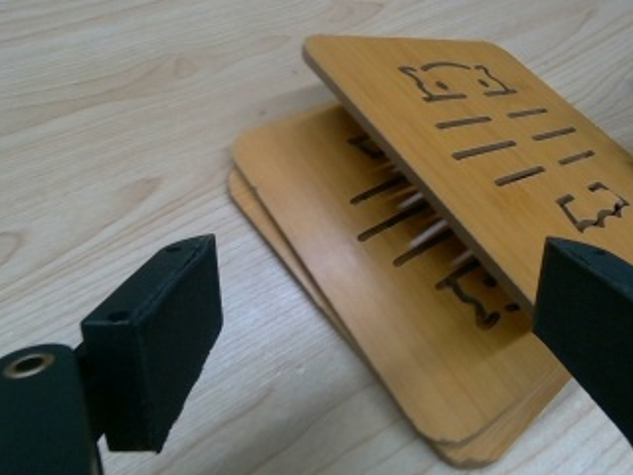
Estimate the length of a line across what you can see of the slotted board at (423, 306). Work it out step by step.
Real size ≈ 13.7 cm
Edges: (289, 119), (501, 415)
Size in pixels = √((501 - 289)² + (415 - 119)²) = 364 px
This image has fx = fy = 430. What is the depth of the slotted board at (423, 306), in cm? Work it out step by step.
Distance from the camera = focal length × real size / size in pixels = 430 × 13.7 / 364 = 16.2 cm
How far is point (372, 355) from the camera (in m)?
0.138
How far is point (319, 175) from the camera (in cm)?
17.2
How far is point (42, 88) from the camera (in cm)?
18.8
